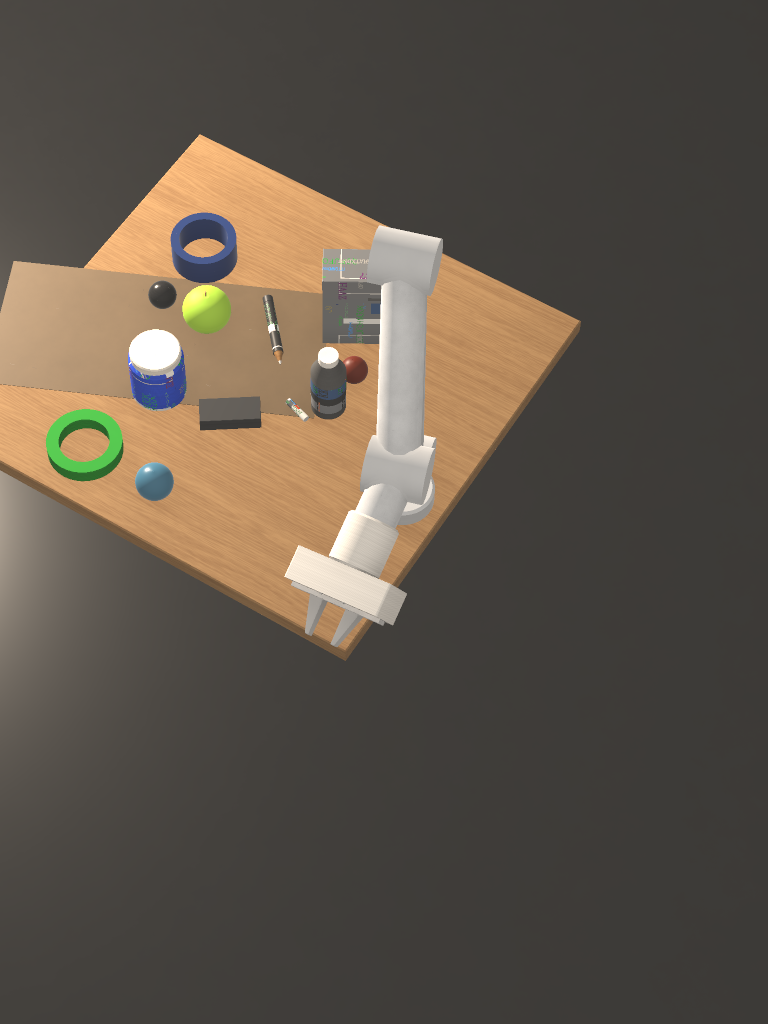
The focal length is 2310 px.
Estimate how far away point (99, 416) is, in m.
3.456
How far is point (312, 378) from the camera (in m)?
3.422
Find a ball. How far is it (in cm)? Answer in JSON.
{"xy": [162, 294], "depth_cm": 355.8}
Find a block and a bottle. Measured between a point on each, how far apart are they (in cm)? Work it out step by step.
Block: pixel (230, 413), depth ≈ 346.2 cm
Bottle: pixel (328, 385), depth ≈ 341.3 cm
Offset across the image ≈ 15.3 cm
Depth offset = 346.2 - 341.3 = 4.9 cm
Total distance = √(offset across the image² + depth offset²) = √(15.3² + 4.9²) = 16.1 cm
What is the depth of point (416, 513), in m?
3.370
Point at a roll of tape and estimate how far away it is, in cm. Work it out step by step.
Position in the image: (204, 230)
Edge pixels: (204, 213), (204, 282)
Span in pixels = 282 - 213 = 69 px
Physical span ≈ 11.2 cm
Depth = focal length × physical span / span in pixels = 2310 × 11.2 / 69 = 375.0 cm
